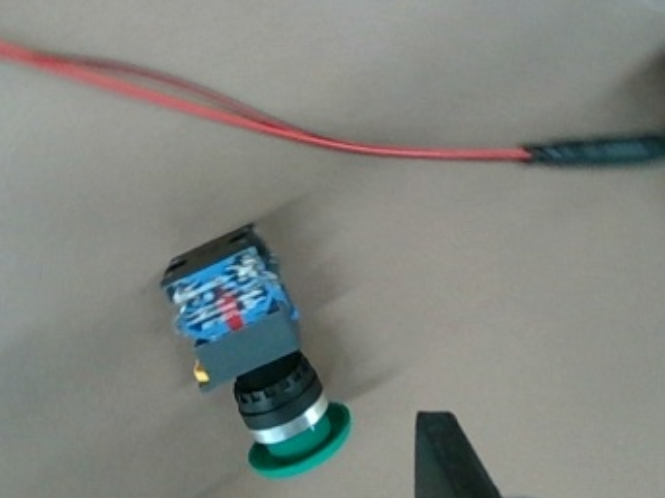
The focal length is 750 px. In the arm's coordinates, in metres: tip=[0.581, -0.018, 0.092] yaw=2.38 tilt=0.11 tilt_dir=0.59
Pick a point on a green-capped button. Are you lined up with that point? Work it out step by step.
Green-capped button: pixel (251, 343)
Where the gripper would land: (219, 295)
Error right in the picture ≈ 0.010 m
Error up in the picture ≈ -0.016 m
Picture right, in the arm's axes = (cos(yaw), sin(yaw)) = (cos(2.38), sin(2.38)) = (-0.724, 0.690)
Picture up, in the arm's axes = (-sin(yaw), cos(yaw)) = (-0.690, -0.724)
Move = error right * picture right + error up * picture up = 0.010 * (-0.724, 0.690) + (-0.016) * (-0.690, -0.724) = (0.004, 0.018) m
Target = tip + move = (0.581, -0.018) + (0.004, 0.018) = (0.585, 0.000) m
Length of the move = sqrt(0.004^2 + 0.018^2) = 0.018 m
Lined up (within 0.02 m)? 0.018 < 0.02, so yes
